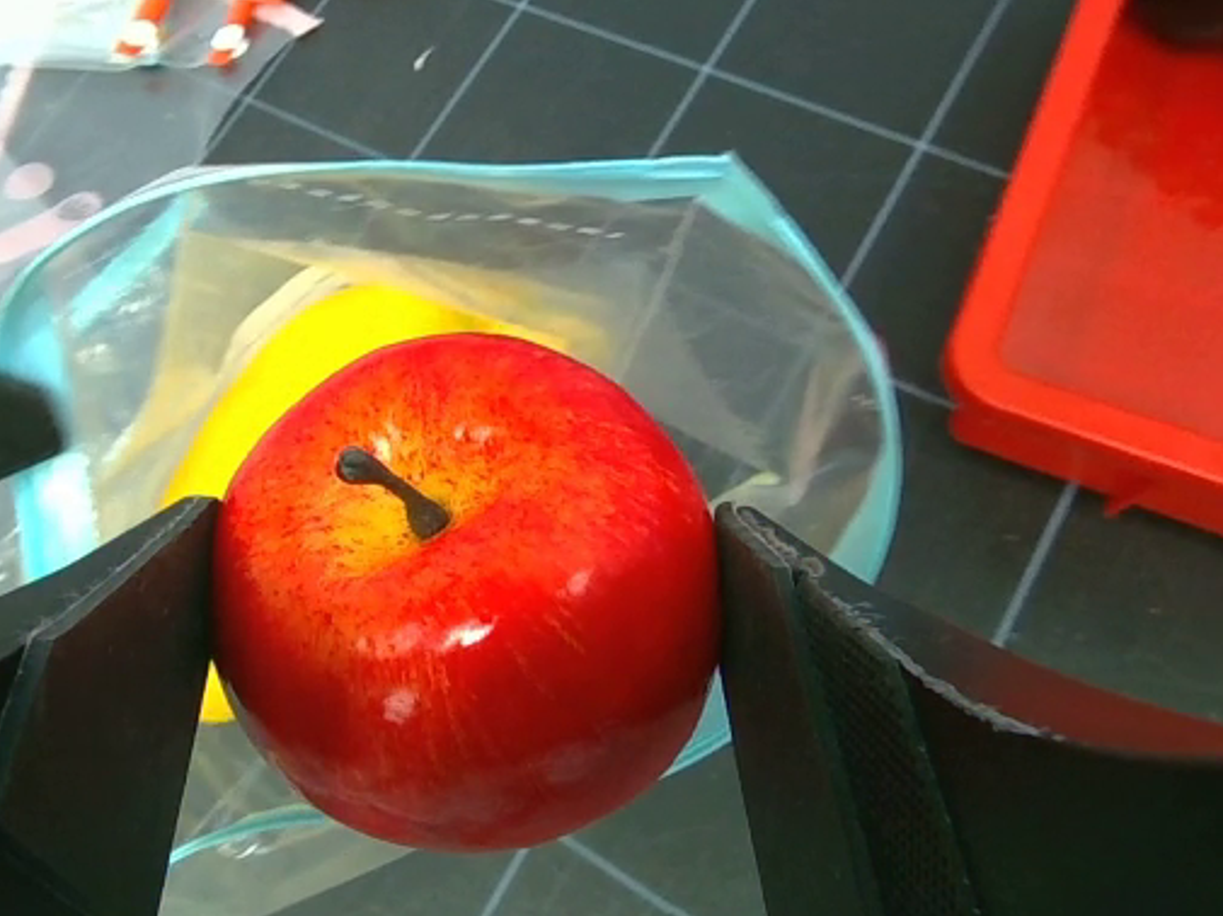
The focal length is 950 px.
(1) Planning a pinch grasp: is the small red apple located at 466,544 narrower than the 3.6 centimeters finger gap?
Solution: No
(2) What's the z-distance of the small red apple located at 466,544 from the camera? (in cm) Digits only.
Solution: 12.1
